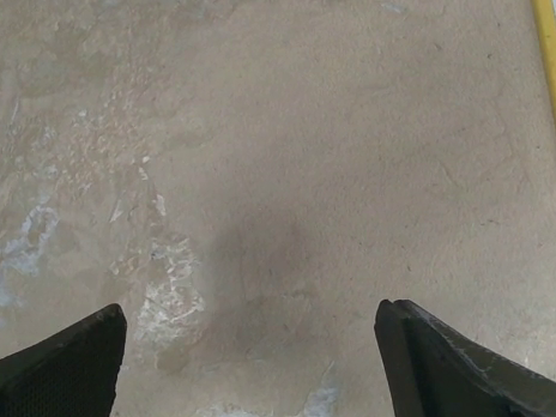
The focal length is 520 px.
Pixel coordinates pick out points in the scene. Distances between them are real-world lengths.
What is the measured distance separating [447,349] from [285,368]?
0.113 m

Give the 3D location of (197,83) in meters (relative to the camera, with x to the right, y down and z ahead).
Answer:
(-0.032, -0.050, 0.207)

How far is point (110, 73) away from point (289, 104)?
0.240 feet

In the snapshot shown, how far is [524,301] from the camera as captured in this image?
19.8cm

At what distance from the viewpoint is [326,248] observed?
0.204 m

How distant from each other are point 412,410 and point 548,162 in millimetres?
127

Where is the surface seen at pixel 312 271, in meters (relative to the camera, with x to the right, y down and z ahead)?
(0.014, 0.025, 0.204)

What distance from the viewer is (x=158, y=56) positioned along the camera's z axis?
208 millimetres

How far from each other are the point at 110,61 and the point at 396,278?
0.143 meters

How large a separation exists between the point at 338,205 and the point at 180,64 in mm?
85

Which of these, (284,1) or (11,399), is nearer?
(11,399)

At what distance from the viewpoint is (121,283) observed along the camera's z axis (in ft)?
0.689

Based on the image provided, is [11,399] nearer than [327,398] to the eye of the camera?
Yes

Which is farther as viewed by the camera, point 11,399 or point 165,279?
point 165,279

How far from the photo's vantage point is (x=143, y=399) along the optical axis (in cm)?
20.9

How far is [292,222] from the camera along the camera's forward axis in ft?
0.672

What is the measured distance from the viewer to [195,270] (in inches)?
8.18

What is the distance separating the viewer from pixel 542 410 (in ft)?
0.233

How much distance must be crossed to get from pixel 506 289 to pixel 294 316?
0.084m

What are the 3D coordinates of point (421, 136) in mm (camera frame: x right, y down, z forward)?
(56, -28, 201)

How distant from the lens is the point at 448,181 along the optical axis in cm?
20.0
